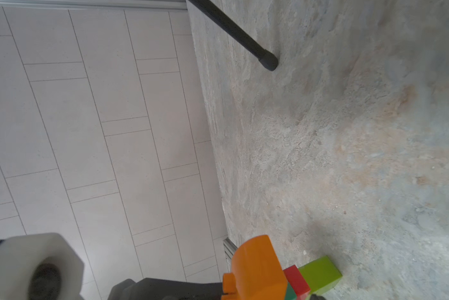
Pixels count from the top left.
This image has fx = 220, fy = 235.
<question>In the real world, how wide is the lime-green block seen at (x=320, y=272)? Reply in plain English.</question>
<answer>The true width of the lime-green block seen at (x=320, y=272) is 4.5 centimeters.</answer>
<question>Quick one: depth of the lime-green block seen at (x=320, y=272)? Reply in plain English.</question>
<answer>The lime-green block seen at (x=320, y=272) sits 28.4 centimeters from the camera.</answer>
